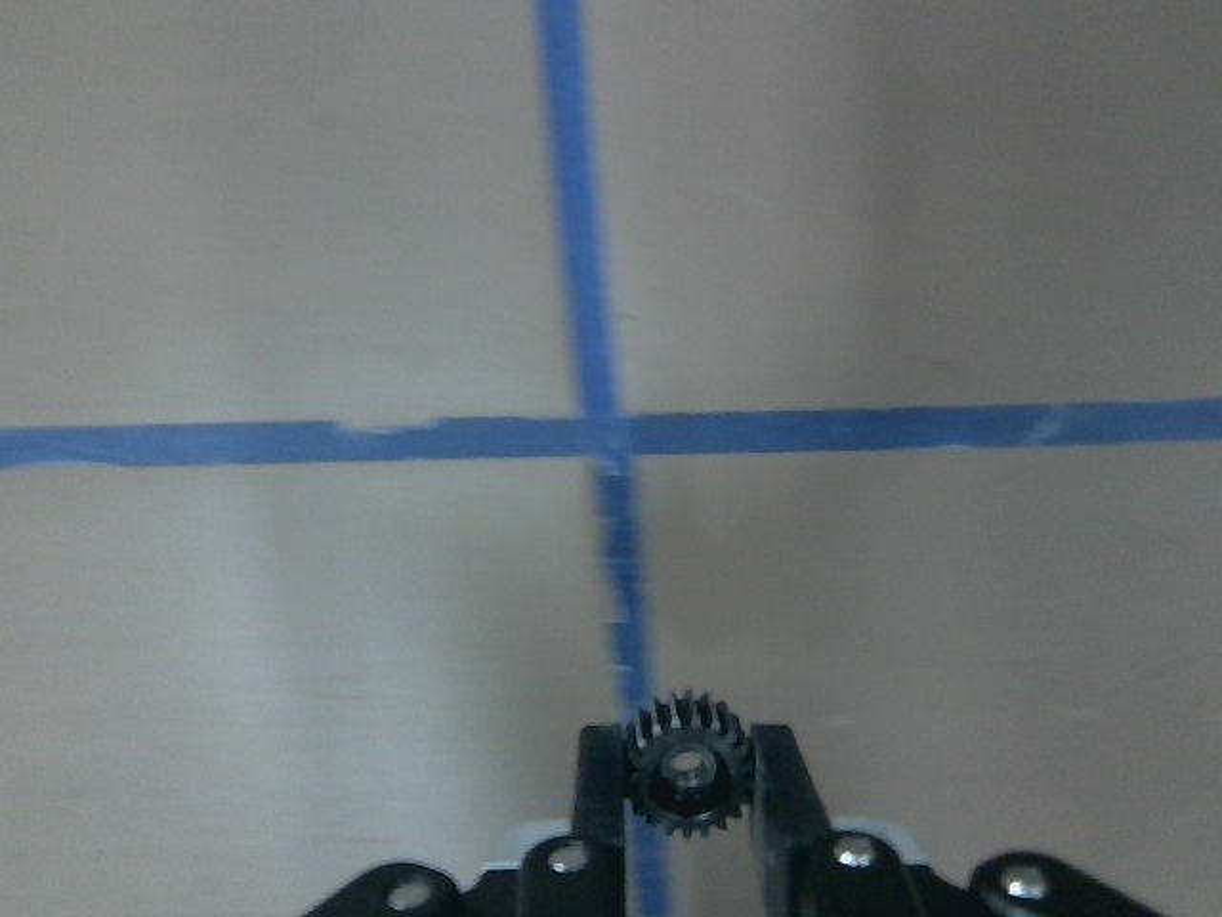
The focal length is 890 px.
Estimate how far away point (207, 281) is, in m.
0.207
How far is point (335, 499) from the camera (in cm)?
21.6
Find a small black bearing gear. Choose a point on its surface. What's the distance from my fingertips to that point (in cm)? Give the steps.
Where the fingertips would meet: at (684, 779), depth ~ 16.0 cm
Small black bearing gear: at (690, 746), depth ~ 14.7 cm
Forward = object depth - fingertip depth = 14.7 - 16.0 = -1.3 cm
Right of the fingertips ~ 0.0 cm
Down from the fingertips ~ -1.0 cm
Total distance = sqrt(forward**2 + right**2 + down**2) = sqrt((-1.3)**2 + 0.0**2 + (-1.0)**2) = 1.6 cm
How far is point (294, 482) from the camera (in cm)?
21.5
